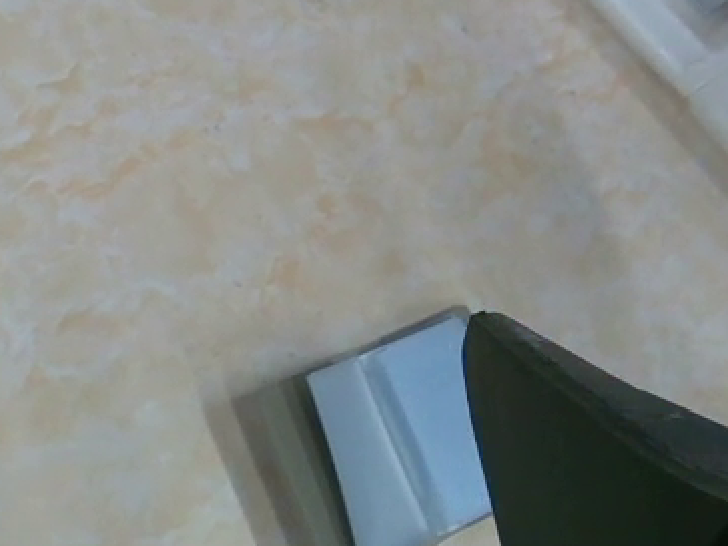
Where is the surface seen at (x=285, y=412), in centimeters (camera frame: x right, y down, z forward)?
(-4.1, 6.9, 43.7)

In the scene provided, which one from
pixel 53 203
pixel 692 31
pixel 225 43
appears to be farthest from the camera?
pixel 692 31

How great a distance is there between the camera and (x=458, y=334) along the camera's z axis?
48.5cm

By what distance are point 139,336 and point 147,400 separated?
31 millimetres

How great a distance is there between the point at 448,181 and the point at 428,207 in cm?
2.4

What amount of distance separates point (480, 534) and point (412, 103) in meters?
0.247

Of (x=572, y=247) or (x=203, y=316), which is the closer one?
(x=203, y=316)

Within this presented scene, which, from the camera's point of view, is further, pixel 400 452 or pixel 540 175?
pixel 540 175

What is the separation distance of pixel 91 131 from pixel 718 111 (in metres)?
0.397

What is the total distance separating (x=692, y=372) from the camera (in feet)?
1.856

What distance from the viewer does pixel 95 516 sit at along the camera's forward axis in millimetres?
382

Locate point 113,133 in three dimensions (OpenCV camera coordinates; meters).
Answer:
(-0.132, -0.073, 0.439)

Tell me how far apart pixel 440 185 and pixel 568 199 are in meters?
0.090

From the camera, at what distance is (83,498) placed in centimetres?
38.2

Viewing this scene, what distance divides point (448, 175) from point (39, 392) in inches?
10.61

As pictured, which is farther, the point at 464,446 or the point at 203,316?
the point at 464,446

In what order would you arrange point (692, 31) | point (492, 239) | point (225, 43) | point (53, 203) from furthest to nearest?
point (692, 31) → point (492, 239) → point (225, 43) → point (53, 203)

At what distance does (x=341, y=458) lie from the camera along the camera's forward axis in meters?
0.407

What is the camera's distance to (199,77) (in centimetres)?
47.3

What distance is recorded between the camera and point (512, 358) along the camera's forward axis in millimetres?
132

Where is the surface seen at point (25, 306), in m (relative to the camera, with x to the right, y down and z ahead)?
(-0.161, 0.016, 0.394)

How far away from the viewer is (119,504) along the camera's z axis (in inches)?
15.31

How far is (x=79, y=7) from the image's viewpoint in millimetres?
452
